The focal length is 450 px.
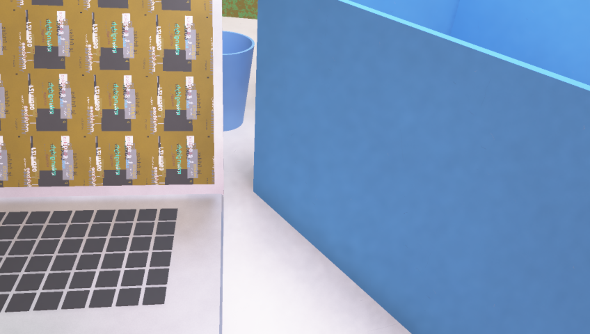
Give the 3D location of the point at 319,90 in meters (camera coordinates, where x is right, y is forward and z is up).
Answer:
(0.018, 0.340, 0.059)

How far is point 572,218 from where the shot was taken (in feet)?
0.722

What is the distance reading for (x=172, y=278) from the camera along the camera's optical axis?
356 millimetres

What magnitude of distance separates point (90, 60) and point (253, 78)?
323mm

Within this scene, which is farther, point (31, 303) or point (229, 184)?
point (229, 184)

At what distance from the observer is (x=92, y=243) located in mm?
379

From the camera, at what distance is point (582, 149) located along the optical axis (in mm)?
206

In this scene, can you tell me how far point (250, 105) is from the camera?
25.24 inches

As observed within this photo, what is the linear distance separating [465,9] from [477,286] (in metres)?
0.380

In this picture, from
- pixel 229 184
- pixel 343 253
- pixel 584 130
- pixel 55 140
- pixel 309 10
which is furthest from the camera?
pixel 229 184

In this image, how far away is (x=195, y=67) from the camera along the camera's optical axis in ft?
1.438

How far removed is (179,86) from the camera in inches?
17.22

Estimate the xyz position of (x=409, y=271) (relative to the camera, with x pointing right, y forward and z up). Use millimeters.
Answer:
(83, 324, -76)

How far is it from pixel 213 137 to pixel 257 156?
1.91 inches

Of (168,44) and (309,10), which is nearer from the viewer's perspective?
(309,10)

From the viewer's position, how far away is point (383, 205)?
12.76 inches

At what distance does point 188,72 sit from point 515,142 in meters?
0.312

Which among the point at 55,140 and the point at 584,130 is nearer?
the point at 584,130

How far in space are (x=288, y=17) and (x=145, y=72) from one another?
0.552ft

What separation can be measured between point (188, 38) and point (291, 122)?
5.66 inches

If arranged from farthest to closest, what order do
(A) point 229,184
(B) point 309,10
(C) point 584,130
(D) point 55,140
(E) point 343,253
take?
(A) point 229,184, (D) point 55,140, (E) point 343,253, (B) point 309,10, (C) point 584,130

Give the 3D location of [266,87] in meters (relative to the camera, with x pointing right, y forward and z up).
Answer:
(-0.026, 0.395, 0.071)

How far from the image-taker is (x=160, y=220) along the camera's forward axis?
41.1cm
